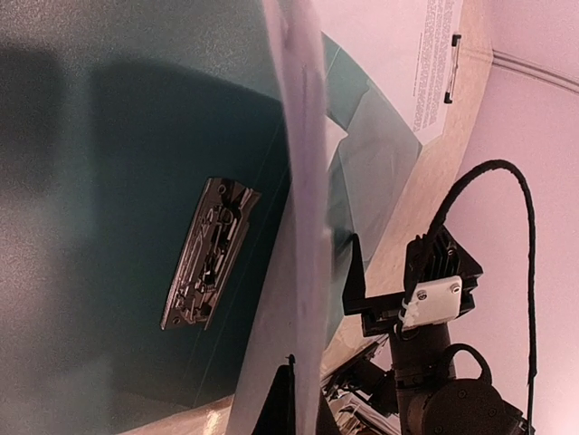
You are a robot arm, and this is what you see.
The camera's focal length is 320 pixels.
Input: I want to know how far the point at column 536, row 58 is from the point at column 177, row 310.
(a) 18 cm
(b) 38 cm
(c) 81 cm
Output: (c)
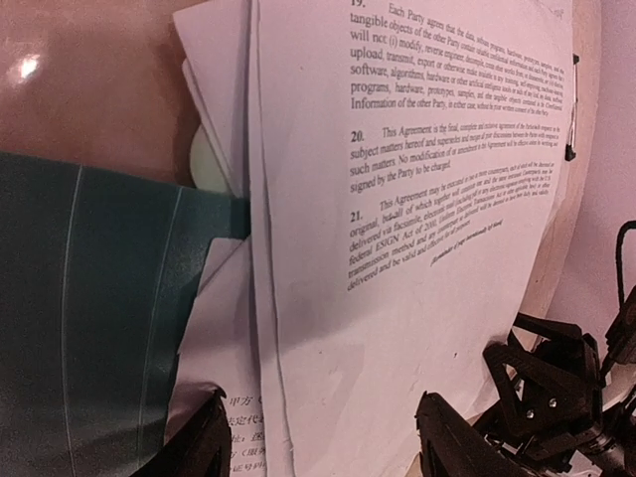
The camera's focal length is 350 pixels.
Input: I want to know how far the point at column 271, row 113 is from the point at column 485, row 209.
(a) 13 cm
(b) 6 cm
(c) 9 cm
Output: (a)
